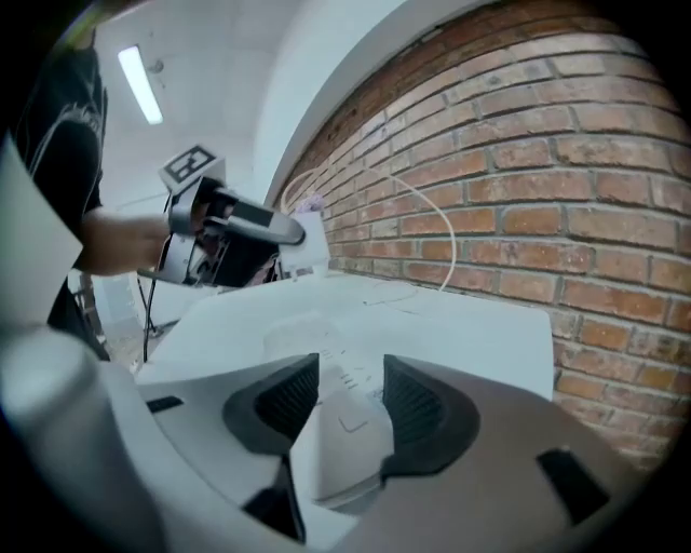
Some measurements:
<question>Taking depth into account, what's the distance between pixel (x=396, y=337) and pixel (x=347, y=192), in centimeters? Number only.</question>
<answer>57.6</answer>
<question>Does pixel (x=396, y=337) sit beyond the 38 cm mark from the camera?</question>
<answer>Nope</answer>
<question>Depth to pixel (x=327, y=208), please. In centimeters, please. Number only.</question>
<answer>76.0</answer>
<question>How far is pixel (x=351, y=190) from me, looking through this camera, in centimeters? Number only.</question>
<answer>58.1</answer>
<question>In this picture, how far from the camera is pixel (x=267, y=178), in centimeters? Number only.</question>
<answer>127.9</answer>
